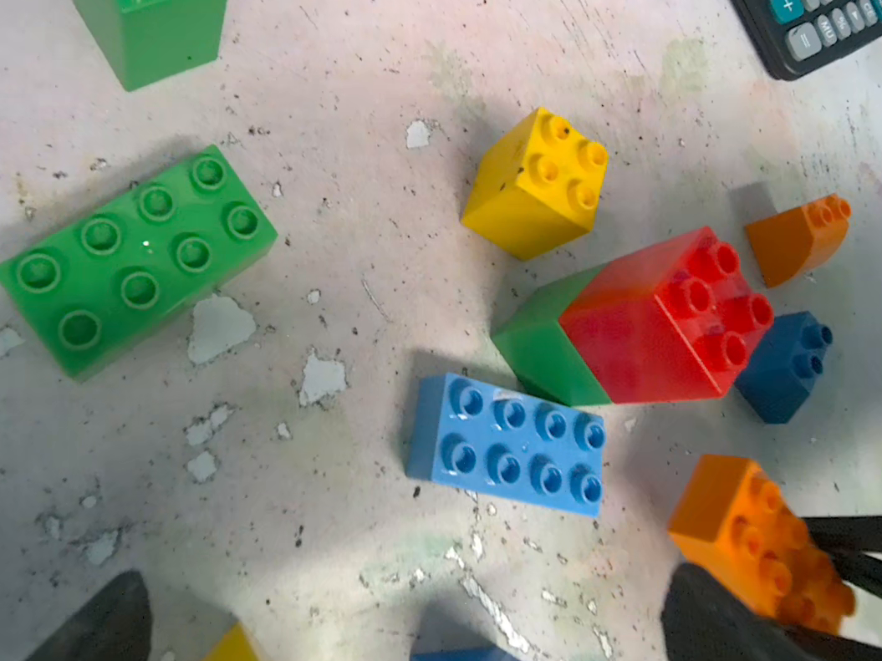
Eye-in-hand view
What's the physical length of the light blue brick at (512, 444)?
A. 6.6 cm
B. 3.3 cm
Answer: A.
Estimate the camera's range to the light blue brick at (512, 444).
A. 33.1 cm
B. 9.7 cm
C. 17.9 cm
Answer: C.
